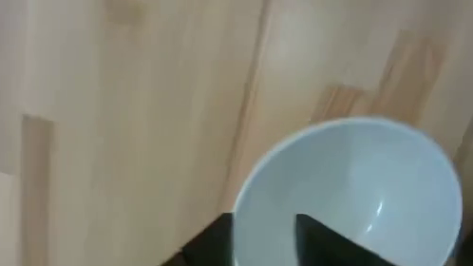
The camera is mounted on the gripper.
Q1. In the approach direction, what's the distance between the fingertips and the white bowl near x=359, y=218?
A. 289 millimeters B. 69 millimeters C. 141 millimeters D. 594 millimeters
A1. C

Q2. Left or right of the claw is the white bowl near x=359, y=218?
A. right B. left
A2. A

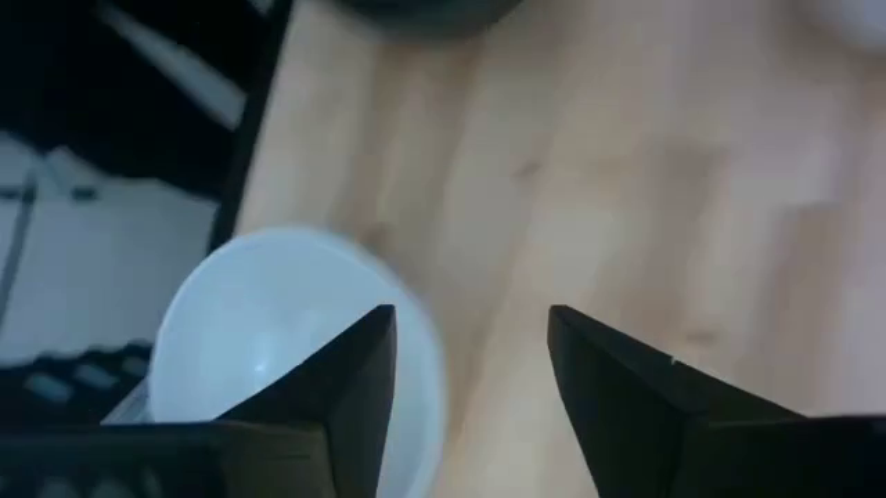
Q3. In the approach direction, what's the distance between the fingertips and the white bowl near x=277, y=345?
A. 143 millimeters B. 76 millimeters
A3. A

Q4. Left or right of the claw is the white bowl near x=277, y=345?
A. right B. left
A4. B

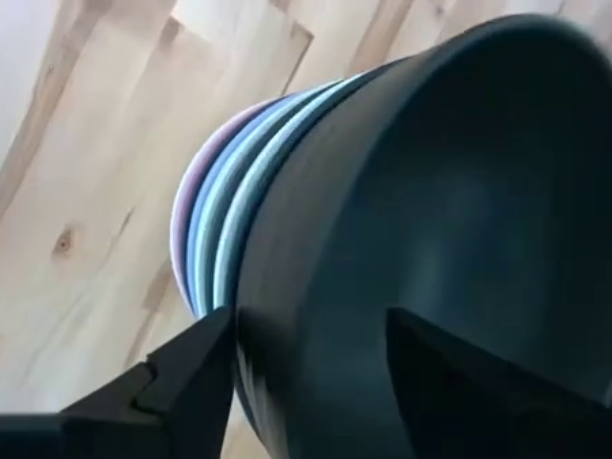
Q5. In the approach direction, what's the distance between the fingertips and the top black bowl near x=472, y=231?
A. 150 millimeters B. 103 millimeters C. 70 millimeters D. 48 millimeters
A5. C

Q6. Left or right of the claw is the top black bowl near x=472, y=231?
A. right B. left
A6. A

